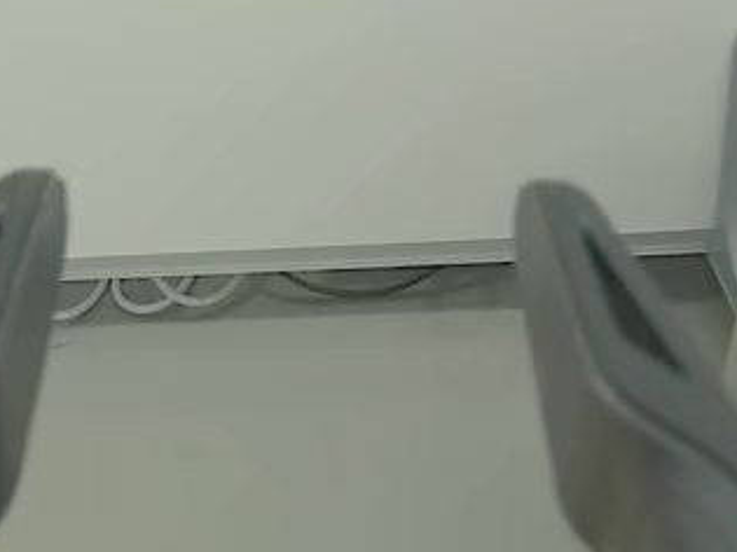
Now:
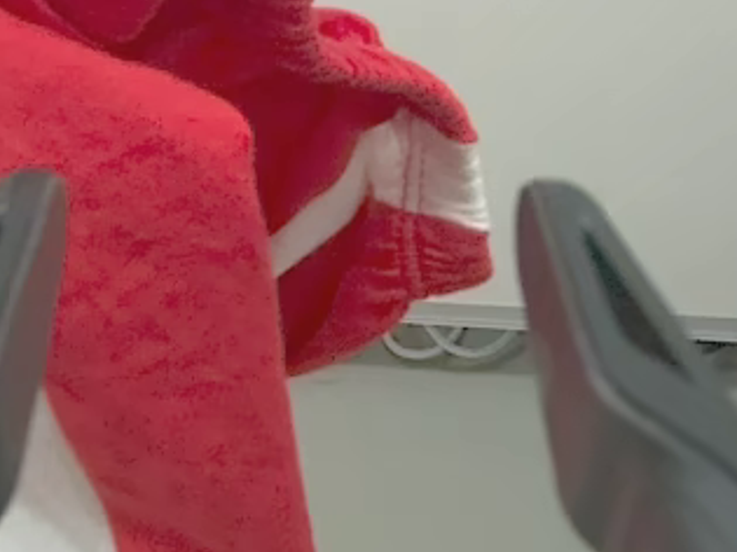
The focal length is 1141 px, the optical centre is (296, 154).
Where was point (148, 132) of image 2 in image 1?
moved
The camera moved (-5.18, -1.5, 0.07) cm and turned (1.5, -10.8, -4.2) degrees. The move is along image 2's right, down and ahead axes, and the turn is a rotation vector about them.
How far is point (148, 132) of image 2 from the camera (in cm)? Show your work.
In image 1: it moved, so can't triangulate
Depth ≈ 13.7 cm
